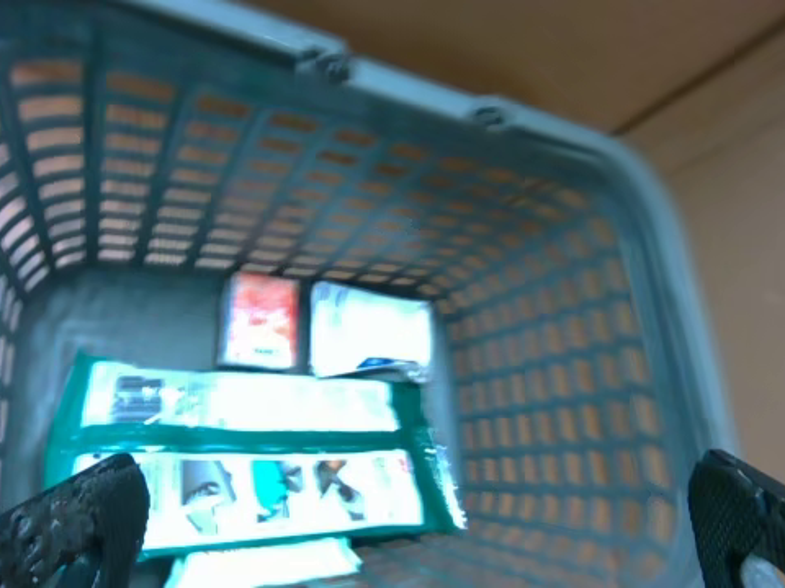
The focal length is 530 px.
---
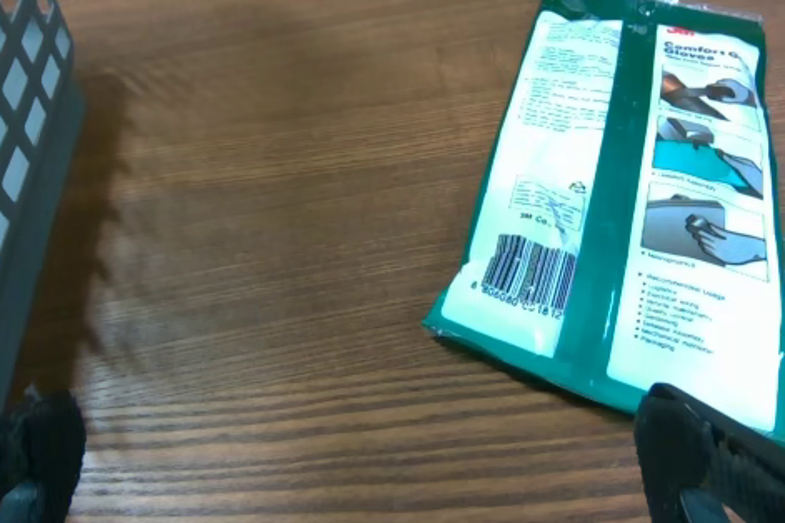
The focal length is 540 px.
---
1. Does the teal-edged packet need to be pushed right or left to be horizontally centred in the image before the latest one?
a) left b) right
b
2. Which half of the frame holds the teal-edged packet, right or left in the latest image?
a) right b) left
a
